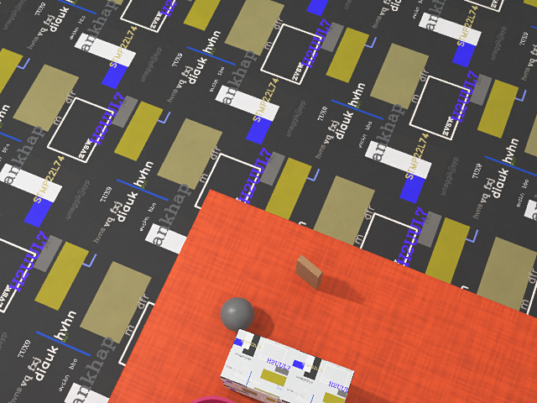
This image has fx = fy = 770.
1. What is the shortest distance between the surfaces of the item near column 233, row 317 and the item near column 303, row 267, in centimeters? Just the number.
7
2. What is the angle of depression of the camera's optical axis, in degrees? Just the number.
70
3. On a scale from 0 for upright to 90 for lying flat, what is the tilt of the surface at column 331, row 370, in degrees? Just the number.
90
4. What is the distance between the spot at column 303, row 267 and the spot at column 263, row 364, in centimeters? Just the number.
14
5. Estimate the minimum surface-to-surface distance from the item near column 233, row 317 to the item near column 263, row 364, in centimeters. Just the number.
1
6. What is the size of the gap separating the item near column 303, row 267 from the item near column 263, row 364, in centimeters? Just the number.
10
